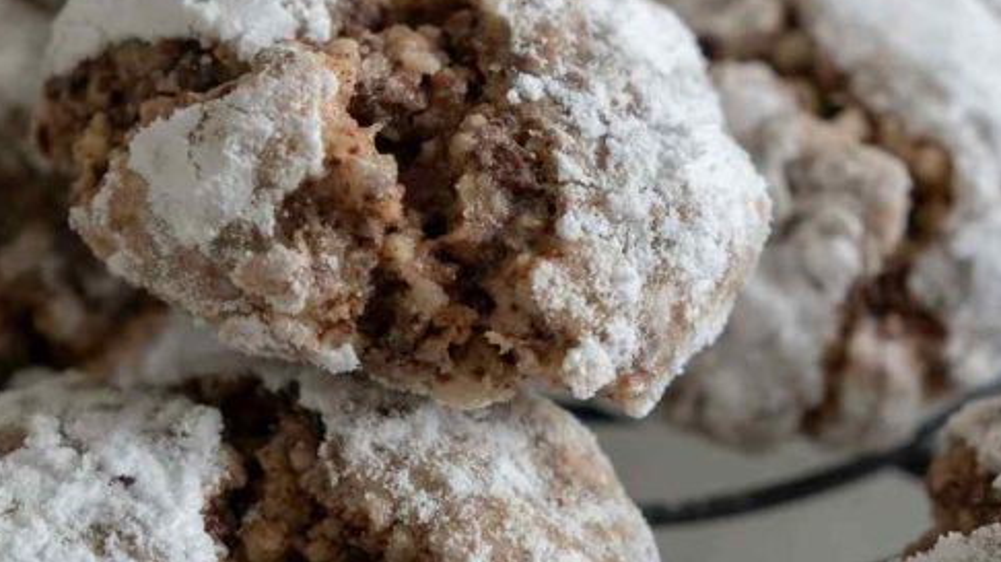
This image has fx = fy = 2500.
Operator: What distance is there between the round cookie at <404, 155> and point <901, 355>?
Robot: 4.6 cm
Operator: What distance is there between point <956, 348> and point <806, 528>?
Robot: 3.2 cm
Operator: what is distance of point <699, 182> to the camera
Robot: 15.2 cm
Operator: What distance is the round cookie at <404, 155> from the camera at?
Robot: 15.2 cm
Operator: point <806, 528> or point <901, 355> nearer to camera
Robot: Point <901, 355>
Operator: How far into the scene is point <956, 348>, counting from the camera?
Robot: 18.1 cm
